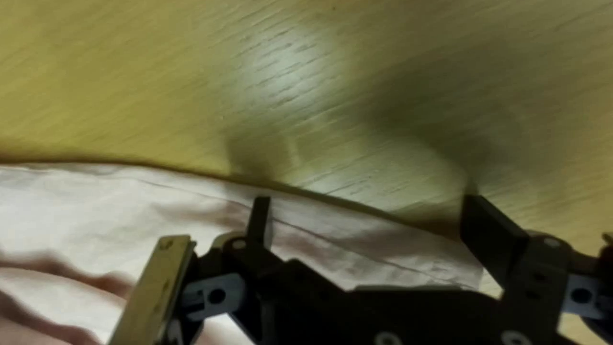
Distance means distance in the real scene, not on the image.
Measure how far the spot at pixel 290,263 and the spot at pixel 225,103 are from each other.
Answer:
8.2 cm
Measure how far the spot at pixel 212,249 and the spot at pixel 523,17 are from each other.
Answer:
13.7 cm
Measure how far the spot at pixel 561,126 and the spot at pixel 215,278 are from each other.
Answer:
14.4 cm
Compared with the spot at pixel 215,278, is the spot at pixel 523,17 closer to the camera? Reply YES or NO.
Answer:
NO
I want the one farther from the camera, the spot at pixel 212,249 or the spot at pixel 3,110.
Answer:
The spot at pixel 3,110
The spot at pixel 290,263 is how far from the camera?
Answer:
9.7 cm
